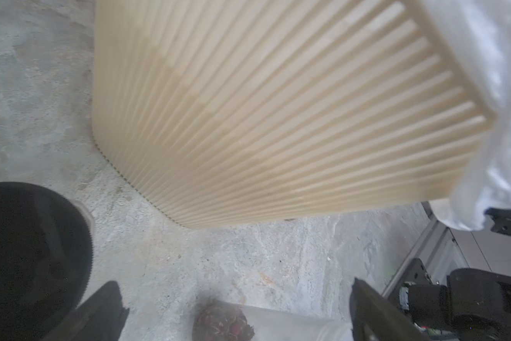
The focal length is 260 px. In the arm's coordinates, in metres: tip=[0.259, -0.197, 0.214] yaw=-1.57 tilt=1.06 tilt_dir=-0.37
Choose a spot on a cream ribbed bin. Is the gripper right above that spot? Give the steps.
Cream ribbed bin: pixel (285, 96)
Where the gripper would land: (123, 288)
Offset right in the picture ≈ 0.001 m
Offset up in the picture ≈ 0.060 m
Picture right, in the arm's axes = (cos(yaw), sin(yaw)) = (cos(-1.57), sin(-1.57)) = (0.001, -1.000)
Picture up, in the arm's axes = (-sin(yaw), cos(yaw)) = (1.000, 0.001)
Move = offset right * picture right + offset up * picture up = 0.001 * (0.001, -1.000) + 0.060 * (1.000, 0.001) = (0.060, -0.001) m
Goal = tip + move = (0.259, -0.197) + (0.060, -0.001) = (0.319, -0.198) m
Length of the move = sqrt(0.060^2 + (-0.001)^2) = 0.060 m
Lined up (within 0.02 m)? 0.060 >= 0.02, so no
